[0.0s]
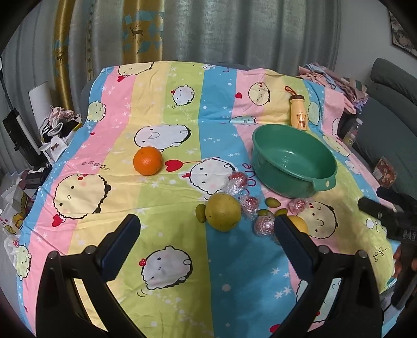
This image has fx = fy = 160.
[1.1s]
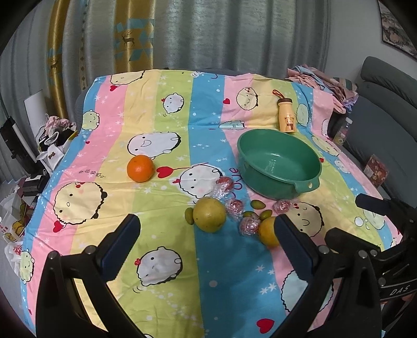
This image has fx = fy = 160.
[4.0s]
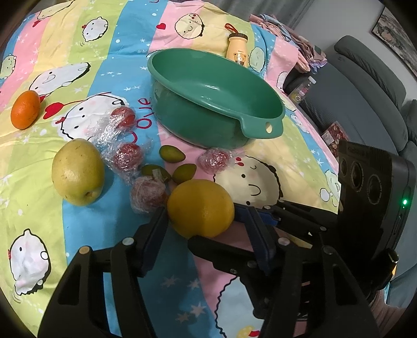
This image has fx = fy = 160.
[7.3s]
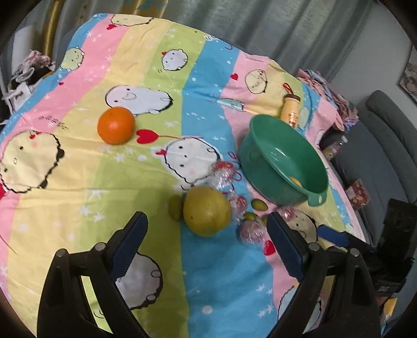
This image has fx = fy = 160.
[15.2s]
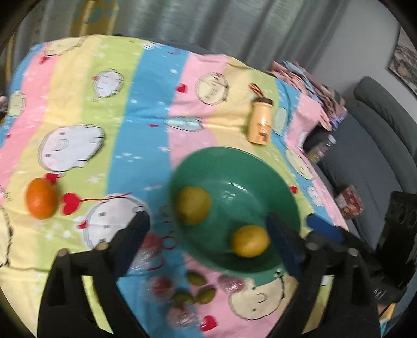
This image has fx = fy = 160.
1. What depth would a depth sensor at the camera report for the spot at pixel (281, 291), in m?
0.194m
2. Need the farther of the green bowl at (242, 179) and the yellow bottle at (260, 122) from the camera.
the yellow bottle
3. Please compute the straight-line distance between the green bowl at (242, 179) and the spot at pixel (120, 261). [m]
0.269m
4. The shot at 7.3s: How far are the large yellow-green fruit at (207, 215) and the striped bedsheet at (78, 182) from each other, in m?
0.174m
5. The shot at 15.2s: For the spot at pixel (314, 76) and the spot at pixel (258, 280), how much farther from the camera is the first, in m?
0.816m
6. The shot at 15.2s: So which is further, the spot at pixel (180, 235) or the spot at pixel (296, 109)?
the spot at pixel (296, 109)
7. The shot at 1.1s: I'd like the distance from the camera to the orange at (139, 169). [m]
0.324m
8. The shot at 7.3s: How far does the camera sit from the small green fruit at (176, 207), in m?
0.189m
